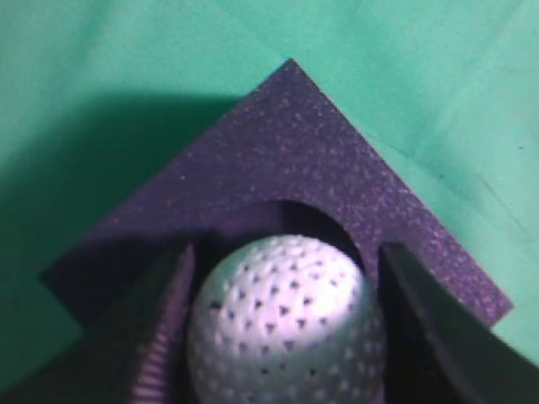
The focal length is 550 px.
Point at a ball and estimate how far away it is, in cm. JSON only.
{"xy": [286, 330], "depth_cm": 9.4}
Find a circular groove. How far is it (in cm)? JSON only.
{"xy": [292, 212], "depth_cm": 13.1}
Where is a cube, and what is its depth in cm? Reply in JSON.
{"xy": [297, 145], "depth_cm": 13.4}
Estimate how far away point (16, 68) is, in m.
0.222
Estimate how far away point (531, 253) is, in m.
0.216
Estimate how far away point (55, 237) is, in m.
0.214
